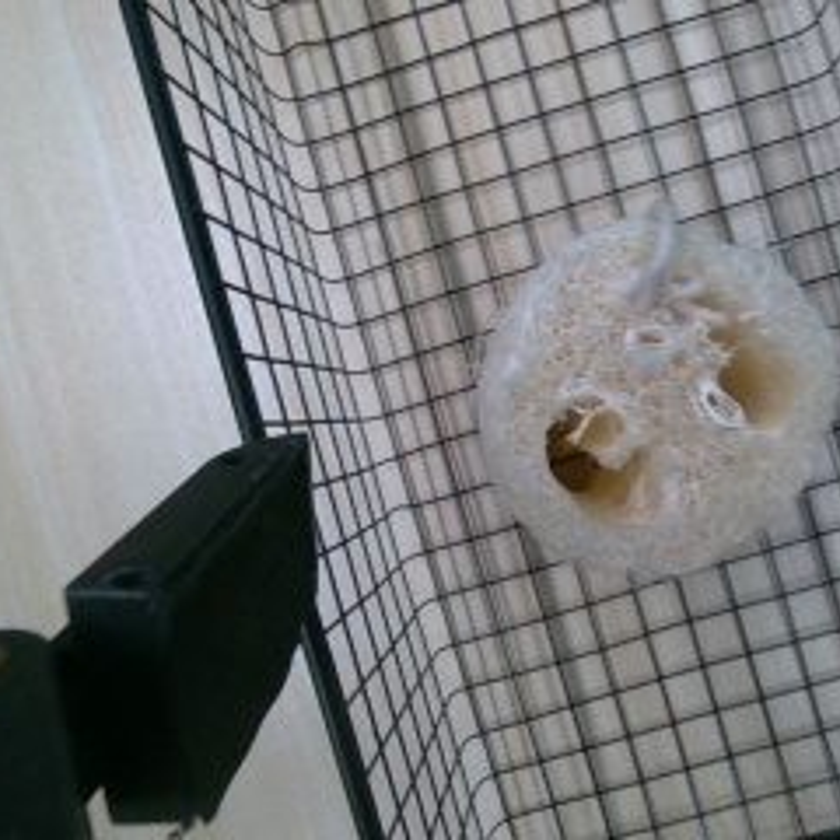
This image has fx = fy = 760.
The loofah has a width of 0.061m.
